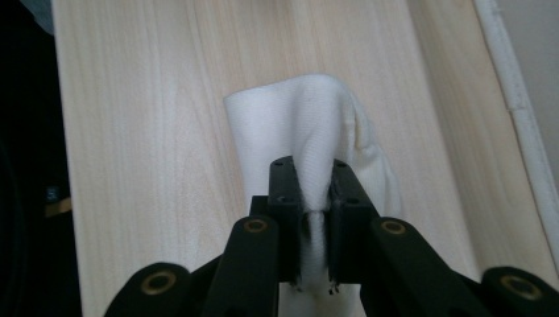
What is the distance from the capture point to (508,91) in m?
0.153

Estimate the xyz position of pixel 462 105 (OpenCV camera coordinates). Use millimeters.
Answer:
(101, -29, 157)

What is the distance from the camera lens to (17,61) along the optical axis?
10.45 inches

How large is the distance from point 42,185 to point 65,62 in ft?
0.455

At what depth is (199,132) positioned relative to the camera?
159 mm

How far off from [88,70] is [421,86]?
0.626ft

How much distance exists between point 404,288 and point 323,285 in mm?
36

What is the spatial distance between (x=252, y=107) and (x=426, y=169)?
106mm

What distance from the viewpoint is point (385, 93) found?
0.522ft

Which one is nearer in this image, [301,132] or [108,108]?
[301,132]

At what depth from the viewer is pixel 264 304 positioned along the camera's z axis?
45 millimetres

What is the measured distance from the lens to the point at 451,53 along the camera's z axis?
0.161 meters

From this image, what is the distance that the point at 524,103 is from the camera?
0.483ft

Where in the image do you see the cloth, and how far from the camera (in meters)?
[297,132], 0.088 meters

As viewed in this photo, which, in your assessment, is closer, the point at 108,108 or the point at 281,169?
the point at 281,169

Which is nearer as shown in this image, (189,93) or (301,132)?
(301,132)

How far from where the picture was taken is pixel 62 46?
16.9 cm

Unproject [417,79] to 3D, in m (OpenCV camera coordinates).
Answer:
(0.077, -0.044, 0.160)
